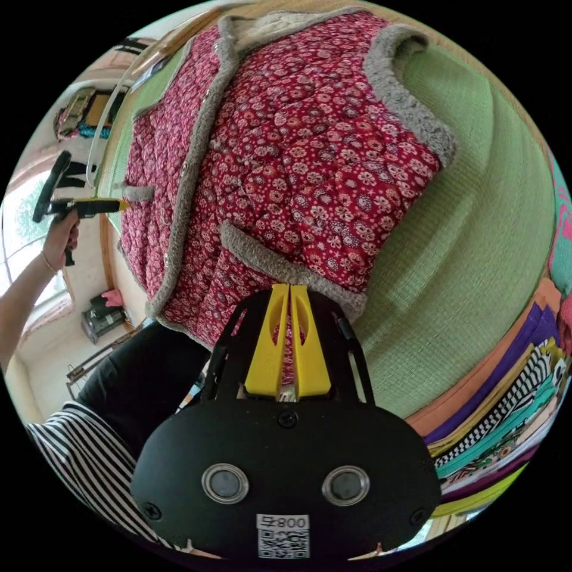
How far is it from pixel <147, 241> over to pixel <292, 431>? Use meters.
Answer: 0.258 m
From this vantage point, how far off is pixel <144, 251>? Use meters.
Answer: 0.183 m
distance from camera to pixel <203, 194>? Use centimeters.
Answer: 12.4 cm
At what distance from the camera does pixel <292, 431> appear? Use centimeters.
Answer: 4.1 cm
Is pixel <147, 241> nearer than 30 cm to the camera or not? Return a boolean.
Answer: true
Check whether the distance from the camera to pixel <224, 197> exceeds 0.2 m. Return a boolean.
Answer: false
